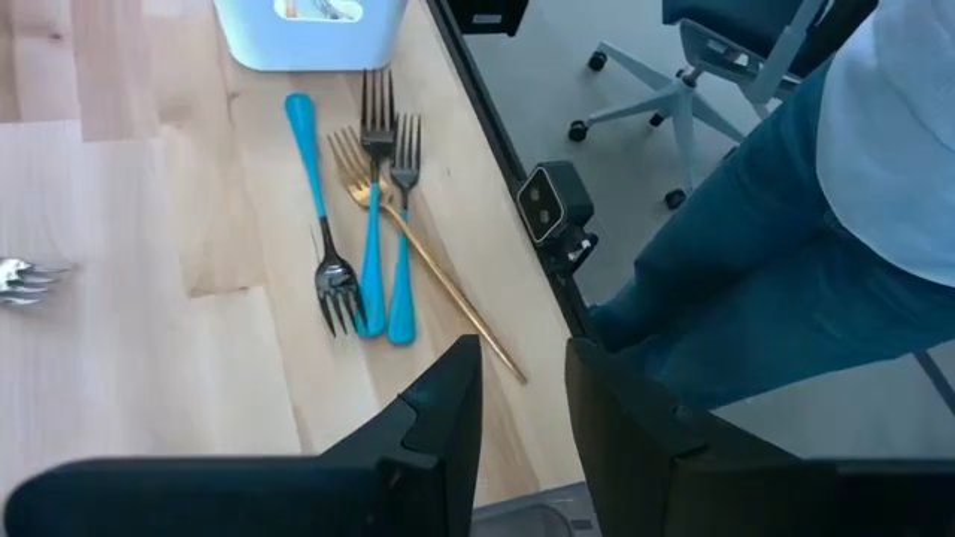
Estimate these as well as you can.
Operator: Identify whether the teal handle located at column 300, row 106 is left or right of the gripper in the image.
Robot: left
Operator: For alignment with the teal handle located at column 300, row 106, how much vertical motion in the tool frame does the gripper need? No need to be exact.
Robot: 50 mm up
Operator: How far to the left or right of where the gripper is pointing is the fork located at column 376, row 90? No need to be exact.
Robot: 96 mm left
